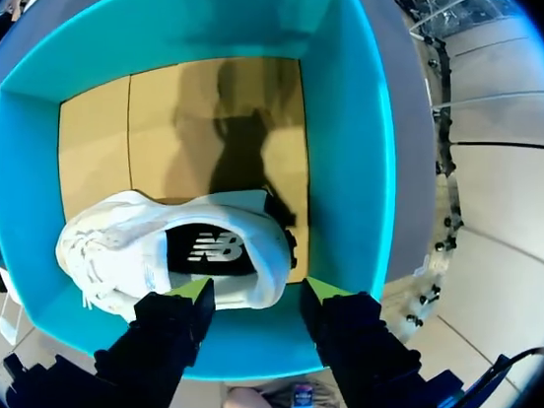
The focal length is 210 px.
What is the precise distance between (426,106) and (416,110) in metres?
0.033

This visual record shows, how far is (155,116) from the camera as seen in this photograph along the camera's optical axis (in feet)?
0.652

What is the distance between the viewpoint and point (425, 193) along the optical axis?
0.271 meters

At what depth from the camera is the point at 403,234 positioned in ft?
0.913

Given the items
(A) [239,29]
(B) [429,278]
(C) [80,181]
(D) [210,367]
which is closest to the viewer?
(D) [210,367]

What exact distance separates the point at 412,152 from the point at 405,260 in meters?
0.175

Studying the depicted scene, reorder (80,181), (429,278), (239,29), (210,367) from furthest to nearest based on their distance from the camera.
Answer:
1. (429,278)
2. (80,181)
3. (239,29)
4. (210,367)

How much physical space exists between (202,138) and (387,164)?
186mm

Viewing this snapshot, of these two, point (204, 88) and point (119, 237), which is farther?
point (204, 88)

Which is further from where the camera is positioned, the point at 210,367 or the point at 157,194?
the point at 157,194

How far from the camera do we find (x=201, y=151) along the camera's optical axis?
21.4 centimetres

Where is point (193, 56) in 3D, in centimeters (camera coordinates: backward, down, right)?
(-18.2, -16.8, -8.7)

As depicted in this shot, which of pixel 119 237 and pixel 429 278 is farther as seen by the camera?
pixel 429 278

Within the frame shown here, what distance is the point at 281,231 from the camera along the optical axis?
0.569 feet

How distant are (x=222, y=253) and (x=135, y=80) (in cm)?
23.6

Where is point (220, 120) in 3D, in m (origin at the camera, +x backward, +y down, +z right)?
(-0.211, -0.092, -0.056)

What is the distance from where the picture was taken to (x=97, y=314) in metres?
0.145

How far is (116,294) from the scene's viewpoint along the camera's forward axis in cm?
12.4

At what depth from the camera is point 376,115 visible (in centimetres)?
10.0

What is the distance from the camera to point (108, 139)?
192mm

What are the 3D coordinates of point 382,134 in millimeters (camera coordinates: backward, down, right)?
(-98, -37, 61)

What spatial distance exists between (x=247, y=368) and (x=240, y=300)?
0.188 feet

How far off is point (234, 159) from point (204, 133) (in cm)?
4.4
